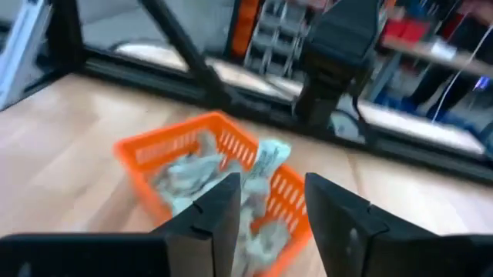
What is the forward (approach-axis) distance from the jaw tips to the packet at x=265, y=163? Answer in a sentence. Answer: To be level with the packet at x=265, y=163, the gripper must still advance 0.104 m.
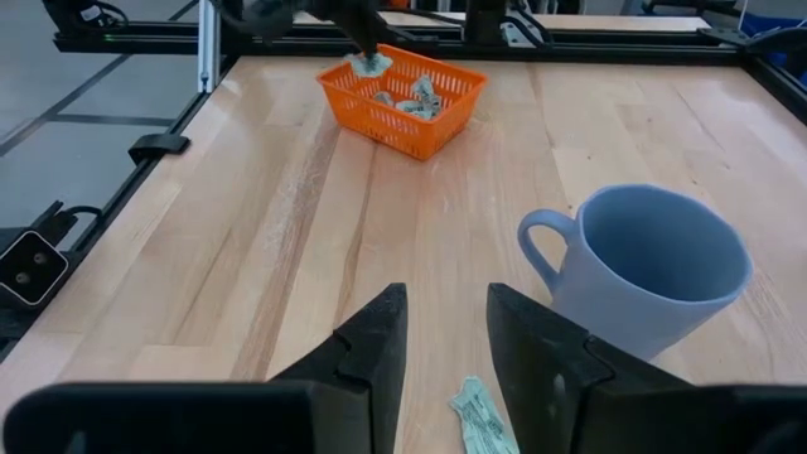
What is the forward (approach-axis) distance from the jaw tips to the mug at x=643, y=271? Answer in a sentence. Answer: To be level with the mug at x=643, y=271, the gripper must still advance 0.146 m.
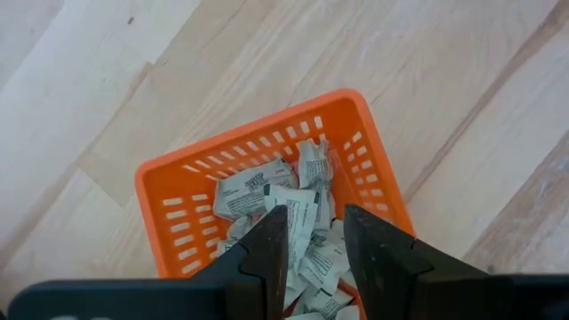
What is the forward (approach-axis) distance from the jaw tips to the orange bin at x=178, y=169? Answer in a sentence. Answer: To be level with the orange bin at x=178, y=169, the gripper must still advance 0.039 m.
